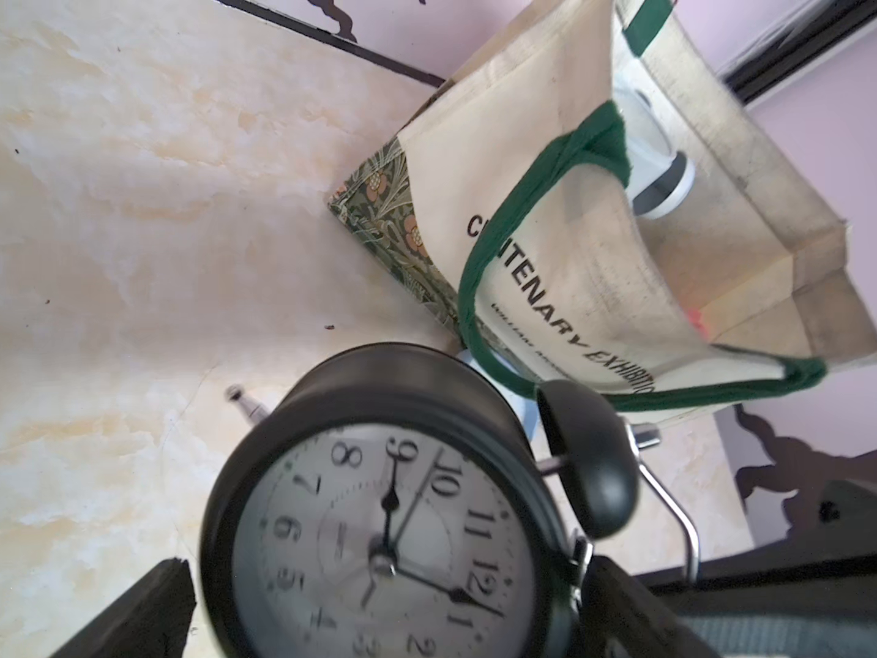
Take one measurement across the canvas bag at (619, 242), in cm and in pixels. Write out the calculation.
True size ≈ 23.9 cm
Endpoints: (465, 66), (756, 397)
Apparent size = √((756 − 465)² + (397 − 66)²) = 441 px
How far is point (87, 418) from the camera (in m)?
0.242
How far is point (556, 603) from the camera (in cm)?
8.7
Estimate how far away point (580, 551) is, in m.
0.088
